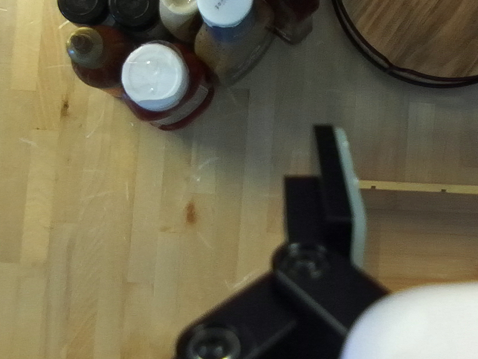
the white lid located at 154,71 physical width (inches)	2
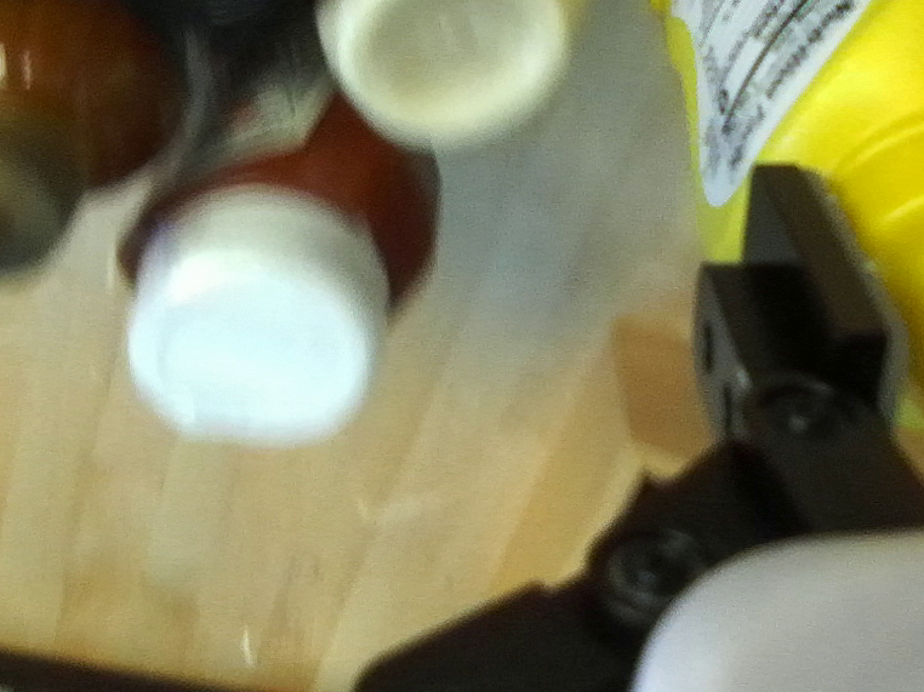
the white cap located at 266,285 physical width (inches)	2
